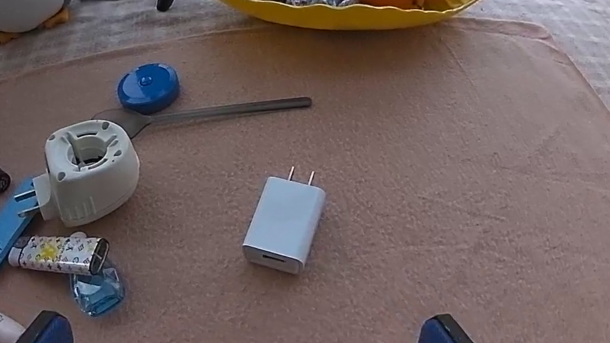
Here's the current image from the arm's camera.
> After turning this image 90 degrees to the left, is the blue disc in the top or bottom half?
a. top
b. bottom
b
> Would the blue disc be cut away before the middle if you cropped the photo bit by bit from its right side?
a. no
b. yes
a
